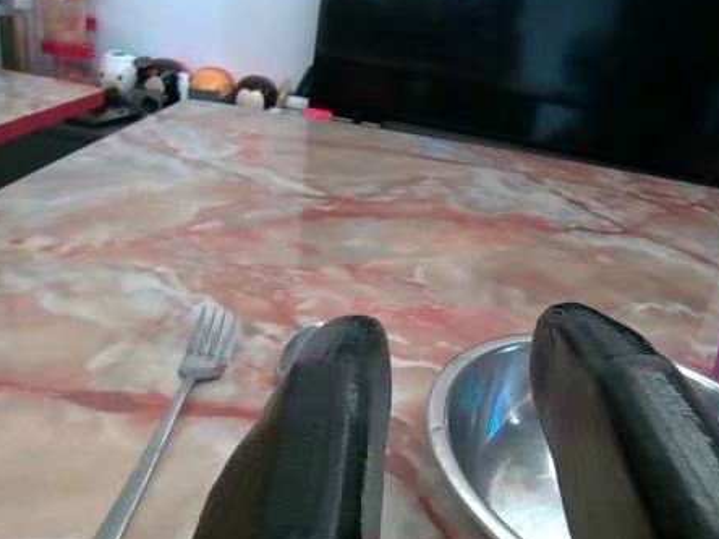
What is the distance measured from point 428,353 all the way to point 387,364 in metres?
0.289

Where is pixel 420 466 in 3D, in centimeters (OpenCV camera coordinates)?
(2.6, 8.5, 28.1)

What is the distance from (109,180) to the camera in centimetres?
58.6

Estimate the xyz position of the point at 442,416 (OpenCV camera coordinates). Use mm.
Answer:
(33, 58, 257)

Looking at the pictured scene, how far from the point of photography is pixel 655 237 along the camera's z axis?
26.05 inches

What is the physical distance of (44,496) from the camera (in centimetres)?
24.8

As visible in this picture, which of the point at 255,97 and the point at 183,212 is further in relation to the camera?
the point at 255,97

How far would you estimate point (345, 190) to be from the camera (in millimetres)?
653

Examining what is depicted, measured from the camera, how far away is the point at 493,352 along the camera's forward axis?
304mm

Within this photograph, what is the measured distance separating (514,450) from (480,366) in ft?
0.133

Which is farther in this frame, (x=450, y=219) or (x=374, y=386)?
(x=450, y=219)

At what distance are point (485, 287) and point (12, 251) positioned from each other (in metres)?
0.315

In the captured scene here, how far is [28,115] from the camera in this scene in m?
0.750

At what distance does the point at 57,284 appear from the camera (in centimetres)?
40.0

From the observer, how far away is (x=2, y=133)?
0.706 metres

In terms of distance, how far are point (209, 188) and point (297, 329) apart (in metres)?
0.263

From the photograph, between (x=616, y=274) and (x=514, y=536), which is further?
(x=616, y=274)

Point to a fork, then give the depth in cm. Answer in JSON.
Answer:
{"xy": [149, 468], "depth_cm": 26.6}
